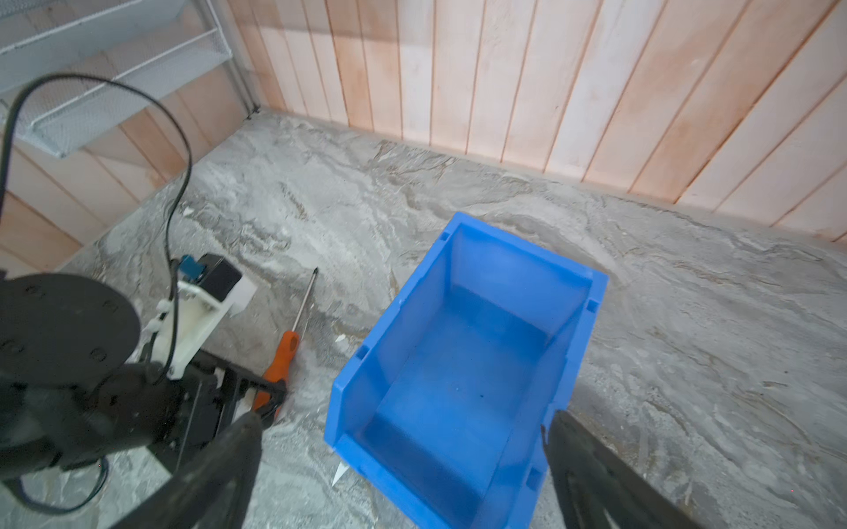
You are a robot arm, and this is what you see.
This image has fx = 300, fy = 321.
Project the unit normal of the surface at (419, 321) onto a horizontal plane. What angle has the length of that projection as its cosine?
about 2 degrees

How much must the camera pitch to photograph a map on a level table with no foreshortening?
about 35 degrees

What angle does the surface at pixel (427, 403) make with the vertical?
about 89 degrees

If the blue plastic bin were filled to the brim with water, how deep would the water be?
about 4.2 inches

